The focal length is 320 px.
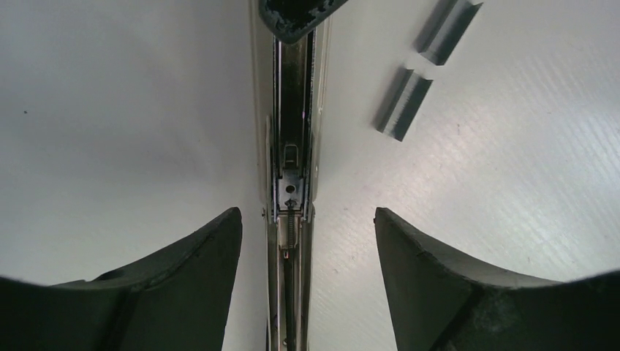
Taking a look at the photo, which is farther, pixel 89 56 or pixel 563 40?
pixel 563 40

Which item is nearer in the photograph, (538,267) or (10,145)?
(10,145)

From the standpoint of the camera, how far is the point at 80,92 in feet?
0.48

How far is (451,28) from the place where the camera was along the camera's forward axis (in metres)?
0.16

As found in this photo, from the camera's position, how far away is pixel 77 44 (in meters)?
0.14

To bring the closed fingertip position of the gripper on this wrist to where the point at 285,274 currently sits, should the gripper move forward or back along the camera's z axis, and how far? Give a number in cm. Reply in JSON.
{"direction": "forward", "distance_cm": 3.0}

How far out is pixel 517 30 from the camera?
16.6 centimetres

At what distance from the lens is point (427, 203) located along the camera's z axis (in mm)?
191

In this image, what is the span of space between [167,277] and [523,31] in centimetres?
20.1

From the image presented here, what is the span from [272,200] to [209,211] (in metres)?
0.05

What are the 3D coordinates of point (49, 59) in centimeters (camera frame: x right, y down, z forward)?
(-12.0, -5.4, 14.2)

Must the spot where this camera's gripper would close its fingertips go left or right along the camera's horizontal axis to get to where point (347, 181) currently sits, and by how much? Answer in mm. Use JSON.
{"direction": "right", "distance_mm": 22}

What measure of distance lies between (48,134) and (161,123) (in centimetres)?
5.3

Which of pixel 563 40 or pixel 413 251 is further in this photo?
pixel 563 40

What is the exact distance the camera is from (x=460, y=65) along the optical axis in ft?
0.55

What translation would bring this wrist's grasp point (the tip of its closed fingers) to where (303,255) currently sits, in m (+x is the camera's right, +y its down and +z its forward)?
(-0.003, 0.025, 0.024)

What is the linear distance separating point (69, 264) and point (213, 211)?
0.08 m

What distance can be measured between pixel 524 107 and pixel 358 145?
3.93 inches

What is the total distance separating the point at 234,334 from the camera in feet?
0.66

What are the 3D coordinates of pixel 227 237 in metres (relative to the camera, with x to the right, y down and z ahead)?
(-0.033, 0.023, 0.121)

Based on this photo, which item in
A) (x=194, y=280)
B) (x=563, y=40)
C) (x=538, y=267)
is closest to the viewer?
(x=194, y=280)

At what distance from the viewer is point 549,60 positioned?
0.17 m

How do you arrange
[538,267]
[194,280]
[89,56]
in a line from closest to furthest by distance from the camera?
[194,280]
[89,56]
[538,267]

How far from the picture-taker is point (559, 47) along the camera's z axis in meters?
0.17

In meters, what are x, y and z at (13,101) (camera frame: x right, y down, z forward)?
(-0.138, -0.036, 0.145)

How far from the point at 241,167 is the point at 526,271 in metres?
0.21

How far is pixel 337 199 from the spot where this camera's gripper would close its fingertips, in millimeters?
37
